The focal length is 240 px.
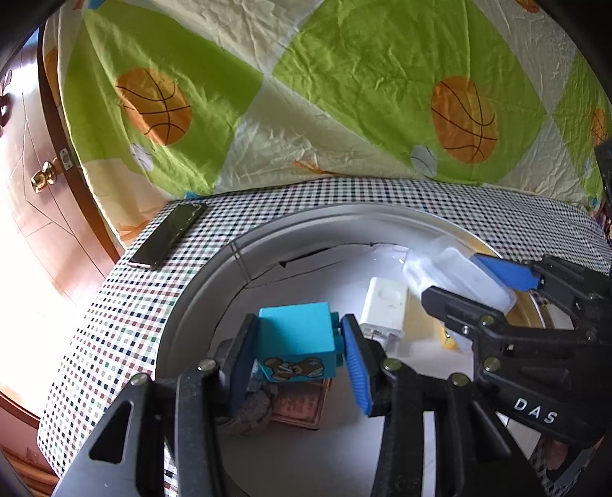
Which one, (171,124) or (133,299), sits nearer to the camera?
(133,299)

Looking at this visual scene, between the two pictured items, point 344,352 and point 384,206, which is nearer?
point 344,352

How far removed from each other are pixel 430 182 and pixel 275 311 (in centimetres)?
39.7

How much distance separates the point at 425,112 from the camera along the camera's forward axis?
265mm

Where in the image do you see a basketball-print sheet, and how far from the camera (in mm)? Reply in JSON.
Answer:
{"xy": [306, 96], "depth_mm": 283}

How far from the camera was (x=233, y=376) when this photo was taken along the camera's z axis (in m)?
0.074

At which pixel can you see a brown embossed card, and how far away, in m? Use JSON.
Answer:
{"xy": [302, 405], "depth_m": 0.130}

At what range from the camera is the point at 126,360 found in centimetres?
18.0

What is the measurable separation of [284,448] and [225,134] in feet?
1.321

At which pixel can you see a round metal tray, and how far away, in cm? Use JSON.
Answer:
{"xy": [214, 275], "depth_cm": 18.5}

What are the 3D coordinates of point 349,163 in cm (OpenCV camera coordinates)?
(8.6, -16.7, 36.9)

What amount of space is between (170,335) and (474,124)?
486mm

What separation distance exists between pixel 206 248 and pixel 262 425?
0.786 ft

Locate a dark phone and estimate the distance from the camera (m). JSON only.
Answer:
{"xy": [168, 235], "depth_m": 0.325}

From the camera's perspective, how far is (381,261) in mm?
231

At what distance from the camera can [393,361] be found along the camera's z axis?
0.252 feet

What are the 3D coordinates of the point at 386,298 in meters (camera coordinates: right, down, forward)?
(0.070, 0.030, 0.177)

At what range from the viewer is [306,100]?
289 millimetres

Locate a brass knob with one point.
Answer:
[44, 178]

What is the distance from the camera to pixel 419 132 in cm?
29.7

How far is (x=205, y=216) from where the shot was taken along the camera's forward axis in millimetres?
361

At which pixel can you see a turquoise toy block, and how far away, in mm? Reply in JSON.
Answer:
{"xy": [297, 338], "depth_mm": 108}

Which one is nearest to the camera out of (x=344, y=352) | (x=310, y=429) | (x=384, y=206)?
(x=344, y=352)
